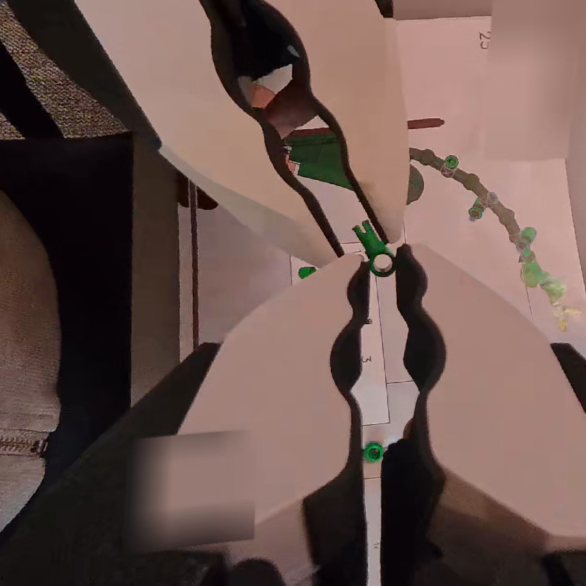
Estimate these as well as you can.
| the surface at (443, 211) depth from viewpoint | 22cm |
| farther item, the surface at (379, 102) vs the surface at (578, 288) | the surface at (578, 288) |
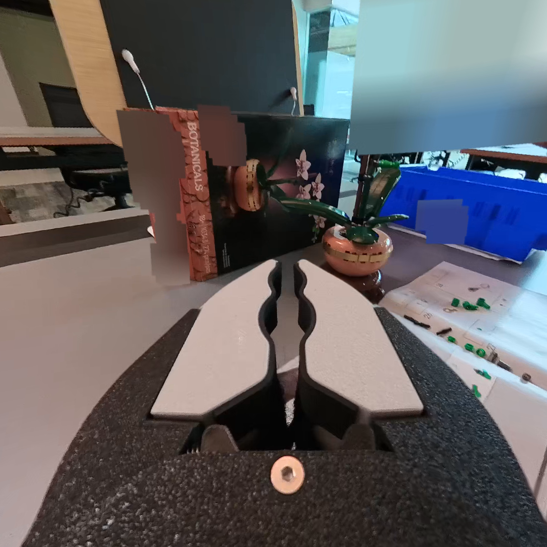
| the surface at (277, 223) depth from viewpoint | 40cm |
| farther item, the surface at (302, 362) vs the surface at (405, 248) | the surface at (405, 248) |
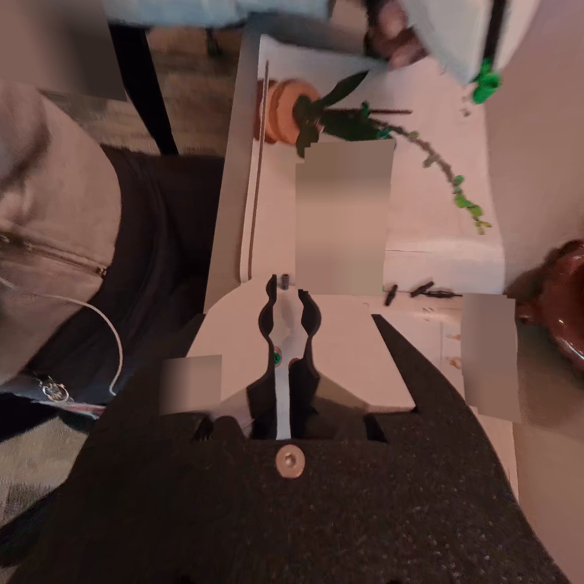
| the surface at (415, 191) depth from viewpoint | 18cm |
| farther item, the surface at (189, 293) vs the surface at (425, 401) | the surface at (189, 293) |
